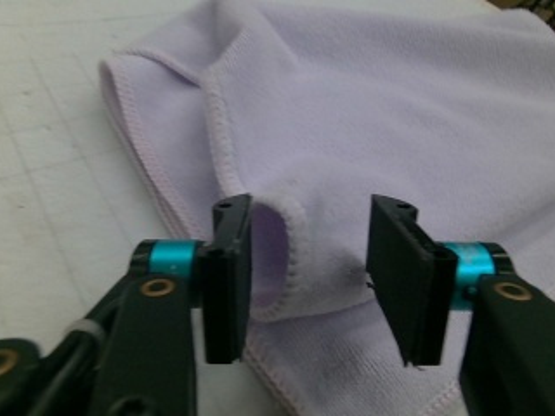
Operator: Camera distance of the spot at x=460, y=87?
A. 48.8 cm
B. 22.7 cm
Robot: B
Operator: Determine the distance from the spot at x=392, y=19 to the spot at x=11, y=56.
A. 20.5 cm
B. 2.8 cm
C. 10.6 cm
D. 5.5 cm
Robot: A
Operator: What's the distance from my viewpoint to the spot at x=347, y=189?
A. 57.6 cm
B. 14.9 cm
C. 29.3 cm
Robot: B
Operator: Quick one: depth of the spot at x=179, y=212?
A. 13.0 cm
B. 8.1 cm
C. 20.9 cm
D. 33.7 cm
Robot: A
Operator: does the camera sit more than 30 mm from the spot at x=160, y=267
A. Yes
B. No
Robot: A
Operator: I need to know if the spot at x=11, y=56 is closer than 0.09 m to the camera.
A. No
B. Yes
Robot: A
